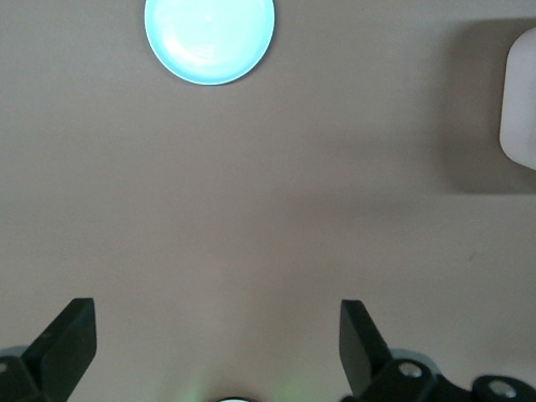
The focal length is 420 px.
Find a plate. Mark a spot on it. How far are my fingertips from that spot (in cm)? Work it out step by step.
Where the fingertips would meet: at (217, 323), depth ≈ 16.4 cm
Plate: at (210, 16), depth ≈ 59.9 cm
Ahead = object depth − fingertip depth = 59.9 − 16.4 = 43.5 cm
Right of the fingertips ≈ -3.7 cm
Down from the fingertips ≈ -27.9 cm
Distance = √(ahead² + right² + down²) = √(43.5² + (-3.7)² + (-27.9)²) = 51.8 cm
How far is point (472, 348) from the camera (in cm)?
68.8
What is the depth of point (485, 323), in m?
0.68
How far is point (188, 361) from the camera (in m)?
0.71
